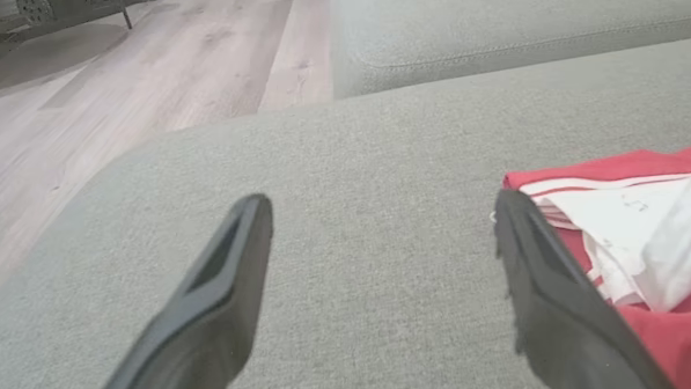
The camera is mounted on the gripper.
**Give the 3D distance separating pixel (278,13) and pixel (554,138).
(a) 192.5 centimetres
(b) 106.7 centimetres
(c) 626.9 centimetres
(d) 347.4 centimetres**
(a)

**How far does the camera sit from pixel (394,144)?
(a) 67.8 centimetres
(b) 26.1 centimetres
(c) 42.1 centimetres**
(c)

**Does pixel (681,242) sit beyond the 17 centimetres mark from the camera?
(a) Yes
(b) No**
(a)

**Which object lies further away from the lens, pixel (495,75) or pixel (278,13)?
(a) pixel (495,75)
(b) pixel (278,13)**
(b)

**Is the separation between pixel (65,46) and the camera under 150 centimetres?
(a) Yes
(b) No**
(b)

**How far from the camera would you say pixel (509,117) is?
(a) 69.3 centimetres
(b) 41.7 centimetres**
(b)

